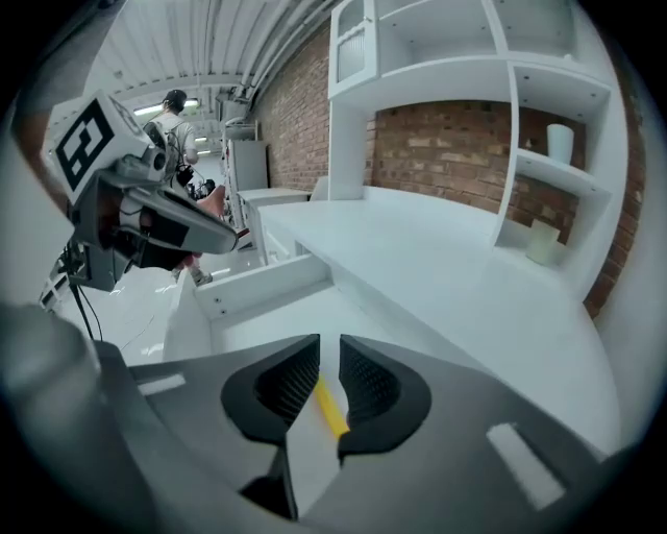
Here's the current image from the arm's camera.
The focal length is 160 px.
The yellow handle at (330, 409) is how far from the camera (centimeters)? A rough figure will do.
16 cm

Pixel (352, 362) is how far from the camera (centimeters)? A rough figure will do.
9 cm

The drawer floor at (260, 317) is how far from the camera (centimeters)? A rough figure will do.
29 cm

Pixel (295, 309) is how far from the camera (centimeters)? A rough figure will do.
31 cm

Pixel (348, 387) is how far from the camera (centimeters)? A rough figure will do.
9 cm

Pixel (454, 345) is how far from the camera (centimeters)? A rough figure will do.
11 cm

